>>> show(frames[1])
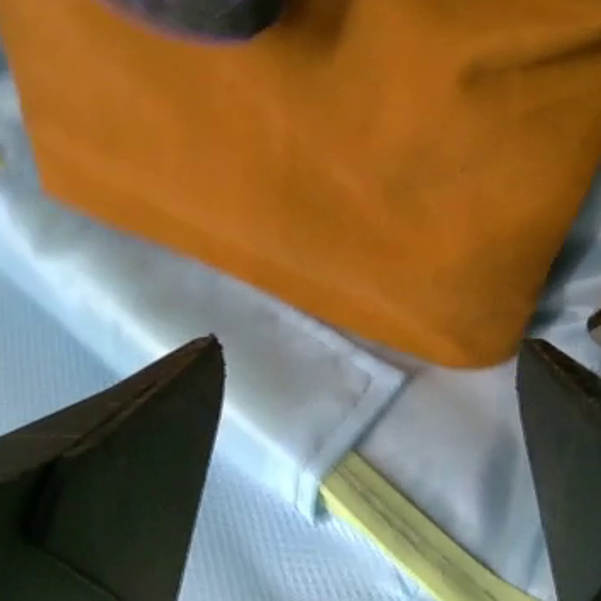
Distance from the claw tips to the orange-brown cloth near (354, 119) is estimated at 8 cm.
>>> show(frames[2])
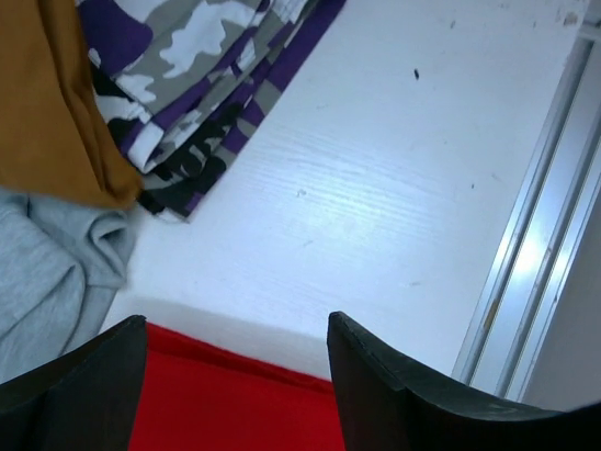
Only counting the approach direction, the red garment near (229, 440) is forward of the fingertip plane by 2 cm.
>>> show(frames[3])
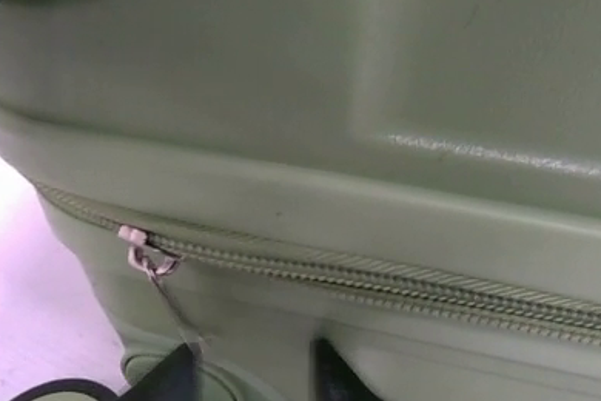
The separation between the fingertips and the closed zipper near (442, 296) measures 5 cm.
